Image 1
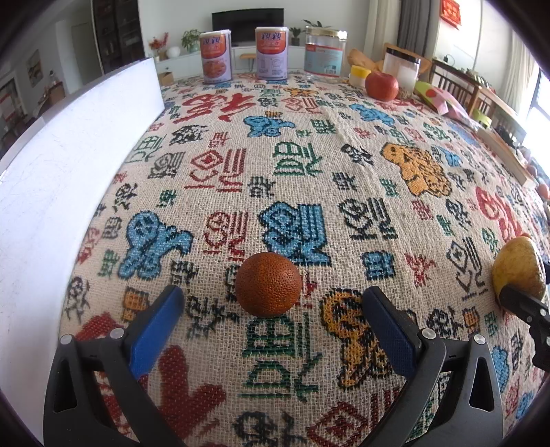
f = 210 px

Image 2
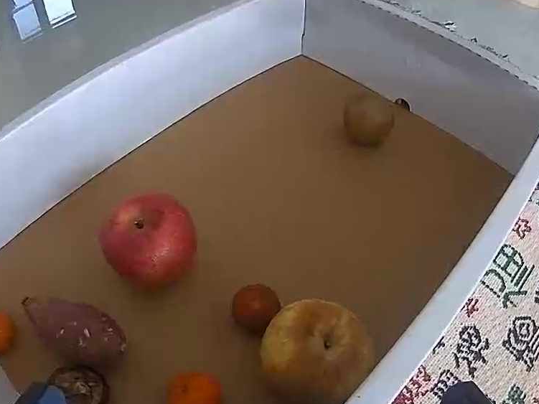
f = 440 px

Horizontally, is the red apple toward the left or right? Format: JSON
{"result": "left"}
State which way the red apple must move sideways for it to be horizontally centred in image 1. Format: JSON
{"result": "left"}
